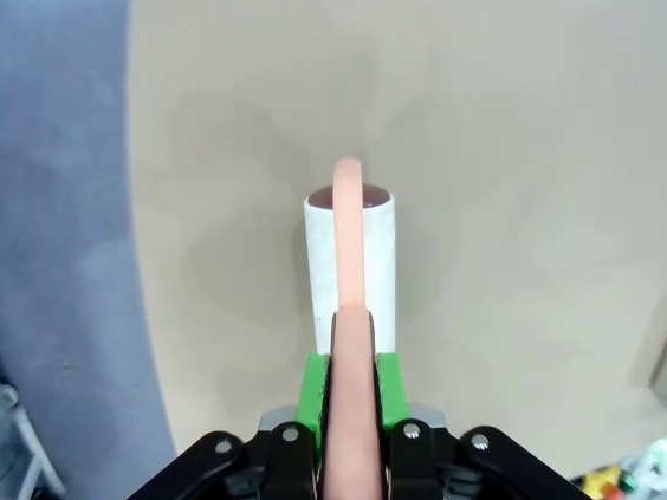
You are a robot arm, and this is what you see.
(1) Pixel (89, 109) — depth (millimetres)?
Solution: 929 mm.
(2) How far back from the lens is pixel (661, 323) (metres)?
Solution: 0.374 m.
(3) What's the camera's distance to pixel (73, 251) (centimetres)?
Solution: 103.8 cm.
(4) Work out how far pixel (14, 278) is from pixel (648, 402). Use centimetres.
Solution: 147.9 cm.
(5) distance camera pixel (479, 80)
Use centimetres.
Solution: 25.2 cm.
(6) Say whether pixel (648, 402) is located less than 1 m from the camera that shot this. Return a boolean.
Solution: True
